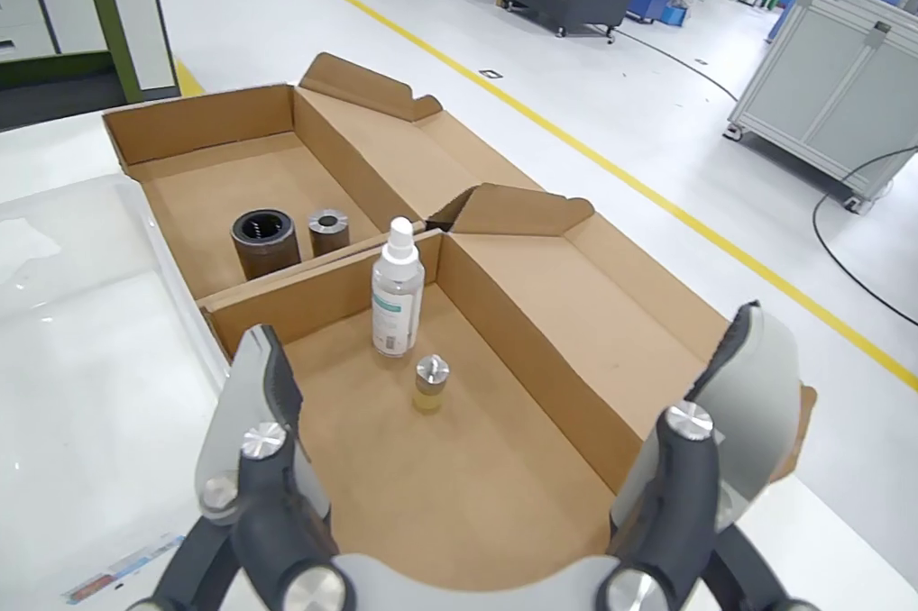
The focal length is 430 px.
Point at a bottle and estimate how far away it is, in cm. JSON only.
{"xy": [398, 296], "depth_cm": 33.6}
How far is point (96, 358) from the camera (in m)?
0.342
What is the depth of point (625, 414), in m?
0.332
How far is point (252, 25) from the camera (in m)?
2.273
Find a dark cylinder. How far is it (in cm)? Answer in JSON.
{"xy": [265, 242], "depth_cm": 36.3}
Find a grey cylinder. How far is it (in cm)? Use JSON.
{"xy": [329, 232], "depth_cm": 41.4}
